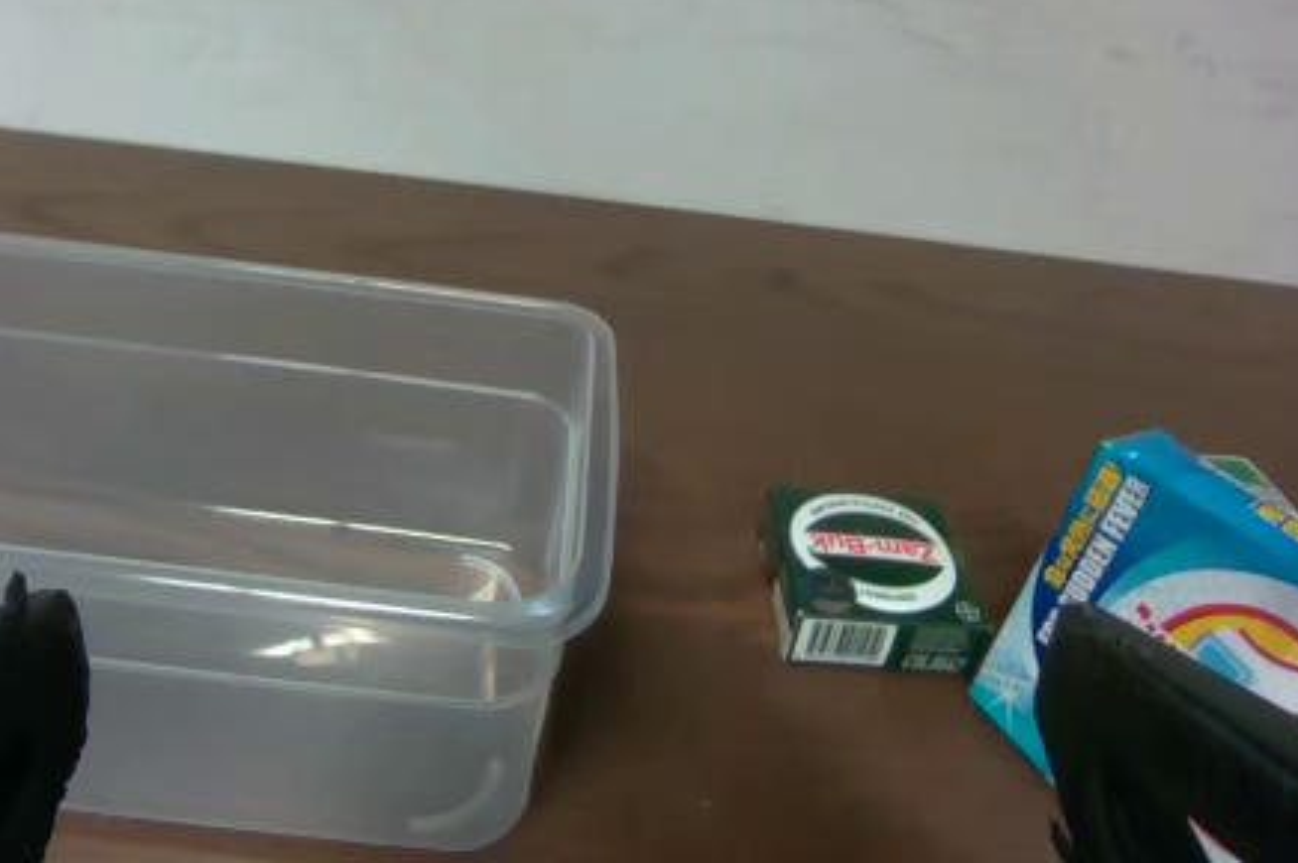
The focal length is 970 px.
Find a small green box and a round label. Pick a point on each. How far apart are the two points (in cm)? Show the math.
Small green box: pixel (876, 605), depth ≈ 30.6 cm
Round label: pixel (861, 537), depth ≈ 33.0 cm
Difference in the image plane ≈ 1.7 cm
Depth difference = 33.0 − 30.6 = 2.4 cm
Total distance = √(difference in the image plane² + depth difference²) = √(1.7² + 2.4²) = 2.9 cm
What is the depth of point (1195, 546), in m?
0.243
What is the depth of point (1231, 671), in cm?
23.9
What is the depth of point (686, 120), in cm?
57.2
